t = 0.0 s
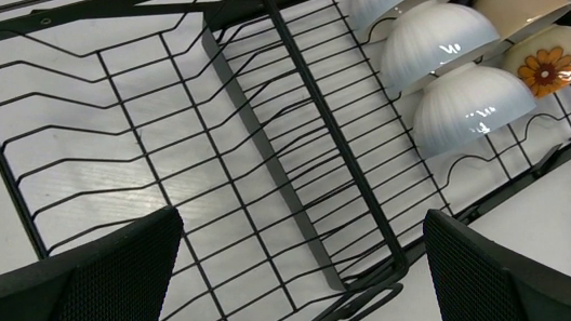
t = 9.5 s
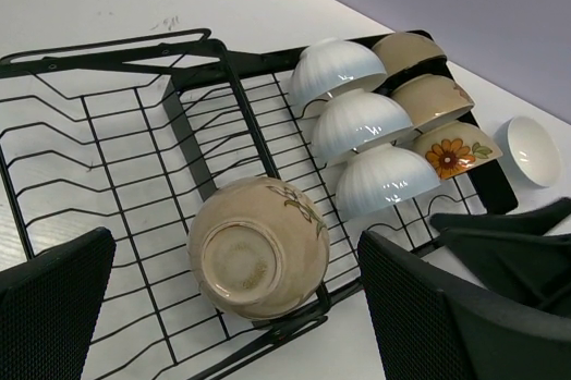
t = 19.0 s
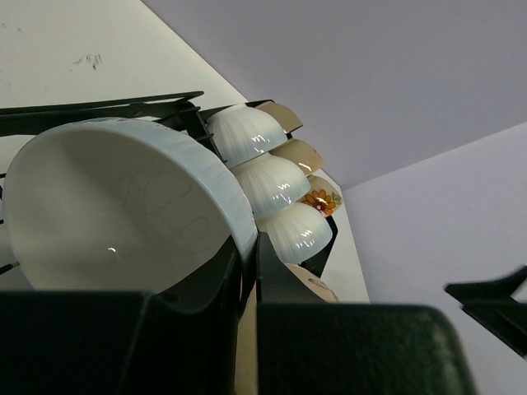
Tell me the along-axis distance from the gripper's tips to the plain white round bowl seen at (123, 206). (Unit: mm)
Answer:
19 millimetres
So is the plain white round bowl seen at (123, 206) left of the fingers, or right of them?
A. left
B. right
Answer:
A.
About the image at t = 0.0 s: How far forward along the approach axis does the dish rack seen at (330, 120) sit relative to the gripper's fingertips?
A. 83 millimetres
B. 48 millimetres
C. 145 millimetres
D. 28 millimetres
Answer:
C.
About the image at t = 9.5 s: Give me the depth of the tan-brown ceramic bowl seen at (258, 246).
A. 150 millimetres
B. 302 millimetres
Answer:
B.
